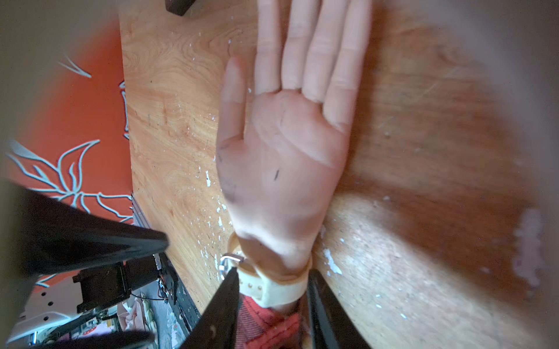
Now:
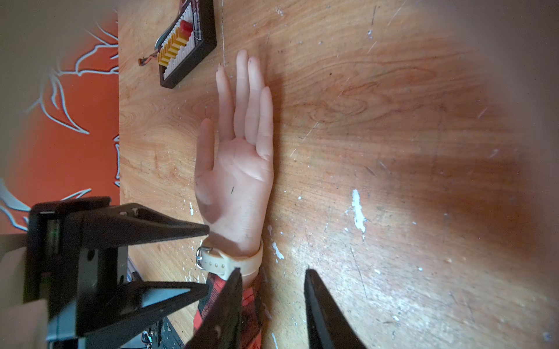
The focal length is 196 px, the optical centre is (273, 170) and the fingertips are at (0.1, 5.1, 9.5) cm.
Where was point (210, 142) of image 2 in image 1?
[239, 96]
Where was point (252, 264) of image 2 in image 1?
[301, 287]
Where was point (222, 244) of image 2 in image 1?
[257, 252]
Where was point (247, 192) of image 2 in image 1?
[302, 182]
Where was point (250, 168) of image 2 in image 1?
[311, 143]
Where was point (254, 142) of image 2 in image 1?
[321, 99]
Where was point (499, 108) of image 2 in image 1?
out of view
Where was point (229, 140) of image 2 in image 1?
[272, 94]
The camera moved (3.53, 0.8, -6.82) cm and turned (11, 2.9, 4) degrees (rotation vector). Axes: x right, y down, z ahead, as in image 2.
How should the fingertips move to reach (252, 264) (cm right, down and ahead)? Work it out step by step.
Match in image 1: (301, 287)
Lens distortion: small
Without the rotation = (301, 287) rotated by (-11, -2.9, -4) degrees = (305, 342)
Shift in y = 342 − 264 = 78 px
Pixels from centre = 342 − 170 = 172 px
Depth = (focal length × move down − pixels from centre × move ahead) / shift = (196 × 0.8 − 172 × (-6.82)) / 78 = (156.8 − (-1173.04)) / 78 = 1329.84 / 78 = 17.0 cm
Right of the camera ≈ -1.8 cm
Down from the camera ≈ 7.7 cm
From the fingertips = (right, down, depth) − fingertips = (-1.8, 7.7, 17.0) − (0.1, 5.1, 9.5) = (-1.9, 2.6, 7.5) cm
Between the fingers? no
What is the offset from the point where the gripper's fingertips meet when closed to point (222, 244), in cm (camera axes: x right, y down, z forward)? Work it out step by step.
Match in image 1: (257, 252)
Lens distortion: small
Without the rotation = (257, 252) rotated by (-11, -2.9, -4) degrees = (252, 303)
Shift in y = 303 − 244 = 59 px
Pixels from centre = 303 − 170 = 133 px
Depth = (focal length × move down − pixels from centre × move ahead) / shift = (196 × 0.8 − 133 × (-6.82)) / 59 = (156.8 − (-907.06)) / 59 = 1063.86 / 59 = 18.0 cm
Right of the camera ≈ -4.7 cm
Down from the camera ≈ 6.4 cm
From the fingertips = (right, down, depth) − fingertips = (-4.7, 6.4, 18.0) − (0.1, 5.1, 9.5) = (-4.8, 1.3, 8.5) cm
Between the fingers? no
